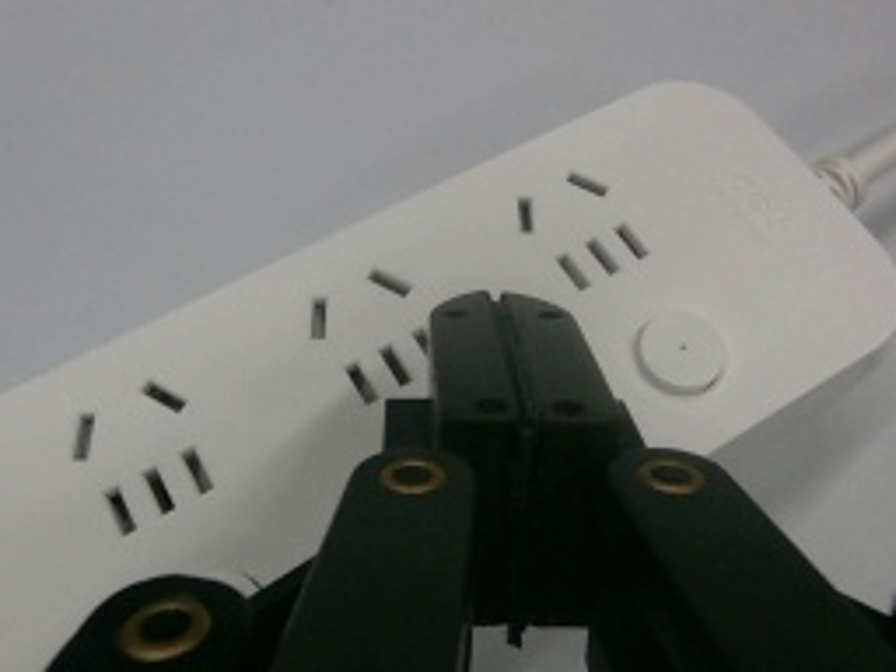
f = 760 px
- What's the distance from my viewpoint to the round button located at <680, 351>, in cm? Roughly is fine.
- 13 cm
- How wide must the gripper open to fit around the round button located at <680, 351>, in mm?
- 15 mm
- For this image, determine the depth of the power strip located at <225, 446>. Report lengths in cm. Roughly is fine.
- 12 cm
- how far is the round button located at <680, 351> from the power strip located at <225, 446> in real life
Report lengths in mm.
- 77 mm
